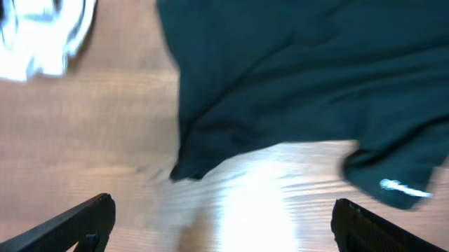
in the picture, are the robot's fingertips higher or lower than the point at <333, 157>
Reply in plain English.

In the picture, the robot's fingertips appear lower than the point at <333, 157>.

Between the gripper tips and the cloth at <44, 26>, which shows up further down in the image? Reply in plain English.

The gripper tips are further down in the image.

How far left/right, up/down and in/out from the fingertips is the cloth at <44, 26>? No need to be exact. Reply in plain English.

Shift 23cm left, 6cm up and 25cm forward.

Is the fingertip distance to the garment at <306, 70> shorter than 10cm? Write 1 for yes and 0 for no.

0

